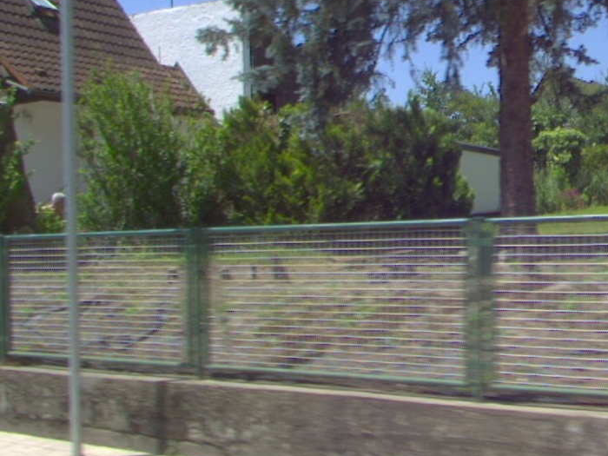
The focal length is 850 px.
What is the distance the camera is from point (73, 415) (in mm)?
6234

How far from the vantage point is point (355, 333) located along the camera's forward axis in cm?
589

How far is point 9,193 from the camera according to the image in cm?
1270

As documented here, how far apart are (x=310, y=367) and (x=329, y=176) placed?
9552 mm

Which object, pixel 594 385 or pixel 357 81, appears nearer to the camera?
pixel 594 385

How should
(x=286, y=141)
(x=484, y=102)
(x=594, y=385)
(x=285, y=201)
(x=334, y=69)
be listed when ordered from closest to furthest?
(x=594, y=385), (x=334, y=69), (x=285, y=201), (x=286, y=141), (x=484, y=102)

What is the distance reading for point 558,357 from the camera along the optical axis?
4601 mm

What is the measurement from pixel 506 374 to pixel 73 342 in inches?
122

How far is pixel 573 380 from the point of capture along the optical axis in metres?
4.34

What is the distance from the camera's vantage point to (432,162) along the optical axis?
1564 centimetres

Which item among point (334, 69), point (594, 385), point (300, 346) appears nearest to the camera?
point (594, 385)

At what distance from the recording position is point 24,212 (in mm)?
12945

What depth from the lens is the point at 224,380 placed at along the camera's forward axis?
5.52 m

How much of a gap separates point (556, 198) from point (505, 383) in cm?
2192

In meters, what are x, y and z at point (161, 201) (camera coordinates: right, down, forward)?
(-2.12, -0.39, 14.37)

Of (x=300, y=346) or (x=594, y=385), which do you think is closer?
(x=594, y=385)

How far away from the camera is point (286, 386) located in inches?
203

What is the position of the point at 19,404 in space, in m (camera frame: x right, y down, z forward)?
(-1.95, 1.21, 6.72)

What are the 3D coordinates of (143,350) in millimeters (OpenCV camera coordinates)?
(-1037, 801, 6197)

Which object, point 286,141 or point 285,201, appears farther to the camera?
point 286,141

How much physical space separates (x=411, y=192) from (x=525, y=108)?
135 inches

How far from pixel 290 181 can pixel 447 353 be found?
9930 millimetres

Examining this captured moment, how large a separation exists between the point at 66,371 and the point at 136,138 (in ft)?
26.8
